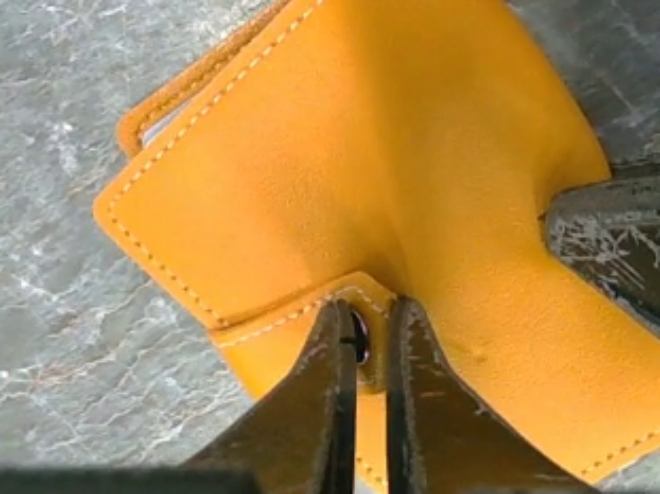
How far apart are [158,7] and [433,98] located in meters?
0.055

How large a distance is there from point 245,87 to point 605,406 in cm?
8.9

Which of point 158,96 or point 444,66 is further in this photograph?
point 158,96

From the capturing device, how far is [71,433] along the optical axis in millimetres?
193

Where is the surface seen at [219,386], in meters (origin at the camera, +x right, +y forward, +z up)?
(-0.024, 0.183, -0.030)

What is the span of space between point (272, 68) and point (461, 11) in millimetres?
33

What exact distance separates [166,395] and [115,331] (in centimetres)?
1.8

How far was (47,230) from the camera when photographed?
174 mm

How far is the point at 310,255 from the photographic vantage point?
15.0 centimetres

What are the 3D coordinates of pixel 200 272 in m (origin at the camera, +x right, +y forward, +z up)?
(-0.023, 0.153, -0.005)

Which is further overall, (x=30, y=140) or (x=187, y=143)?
(x=30, y=140)

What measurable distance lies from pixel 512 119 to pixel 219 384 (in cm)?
8.7

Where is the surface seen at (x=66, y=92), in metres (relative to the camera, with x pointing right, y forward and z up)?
(-0.050, 0.163, 0.030)

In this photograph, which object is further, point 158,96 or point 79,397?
point 79,397

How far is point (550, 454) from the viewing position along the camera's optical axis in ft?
0.525

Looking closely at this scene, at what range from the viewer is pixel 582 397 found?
155 millimetres

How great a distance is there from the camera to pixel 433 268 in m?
0.148

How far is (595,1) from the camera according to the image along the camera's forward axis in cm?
14.1

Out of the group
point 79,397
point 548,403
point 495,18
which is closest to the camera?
point 495,18

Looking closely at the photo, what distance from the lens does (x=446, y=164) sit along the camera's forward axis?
0.142 meters

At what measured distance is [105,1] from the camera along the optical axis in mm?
155

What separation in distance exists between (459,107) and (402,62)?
12 mm

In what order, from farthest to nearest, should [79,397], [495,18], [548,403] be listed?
[79,397] → [548,403] → [495,18]
